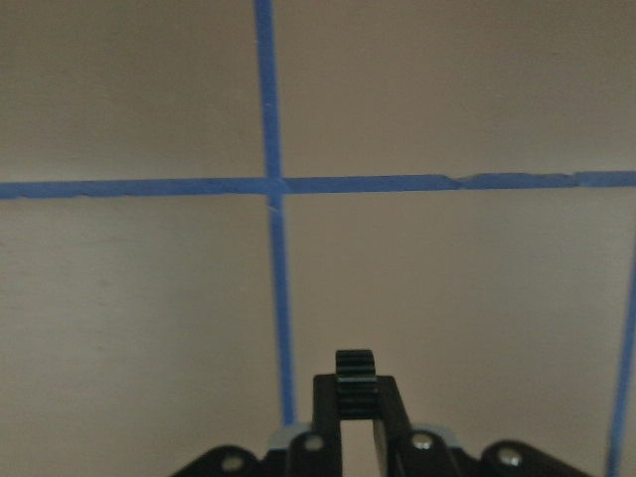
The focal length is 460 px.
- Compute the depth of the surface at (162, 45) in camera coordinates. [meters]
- 0.263 m
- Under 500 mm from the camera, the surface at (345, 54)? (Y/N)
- Y
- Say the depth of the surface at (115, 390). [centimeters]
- 31.5 cm
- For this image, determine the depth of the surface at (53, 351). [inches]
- 12.0 in
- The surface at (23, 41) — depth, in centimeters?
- 25.9 cm
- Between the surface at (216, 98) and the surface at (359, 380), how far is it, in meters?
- 0.191 m
